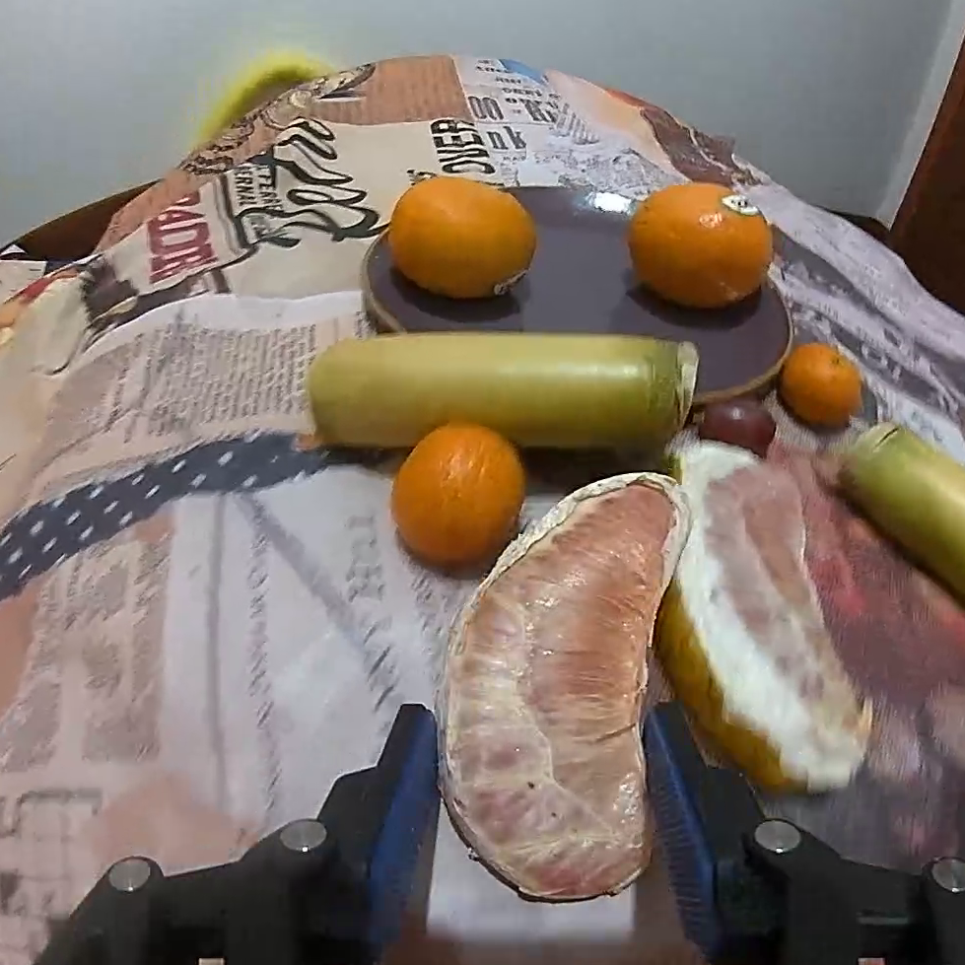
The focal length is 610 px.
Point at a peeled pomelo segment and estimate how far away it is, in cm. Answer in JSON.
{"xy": [544, 678], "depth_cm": 11.1}
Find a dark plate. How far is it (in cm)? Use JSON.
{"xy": [578, 286], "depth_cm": 26.4}
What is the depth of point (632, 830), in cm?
10.1
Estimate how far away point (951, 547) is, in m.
0.164
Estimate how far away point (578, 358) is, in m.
0.160
